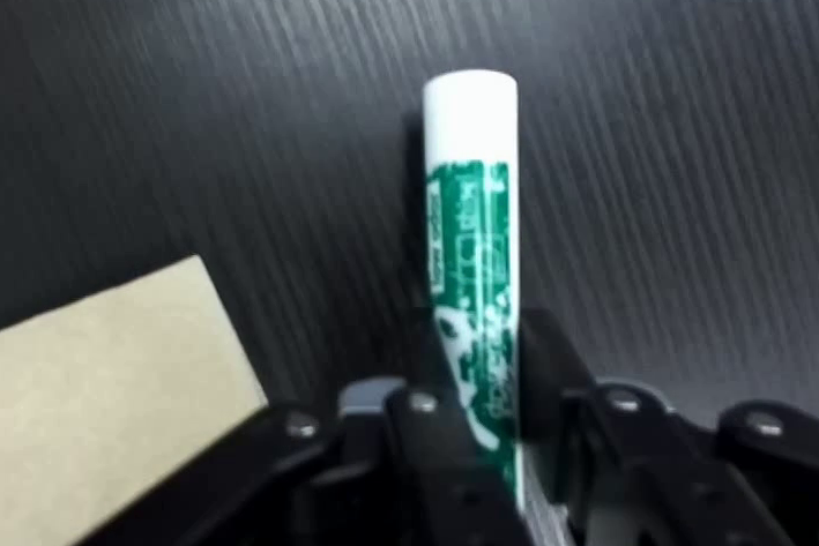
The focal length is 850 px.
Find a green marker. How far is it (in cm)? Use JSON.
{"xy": [471, 225], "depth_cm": 15.7}
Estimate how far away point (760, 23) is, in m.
0.185
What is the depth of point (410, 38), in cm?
18.4
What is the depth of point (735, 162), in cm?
19.0
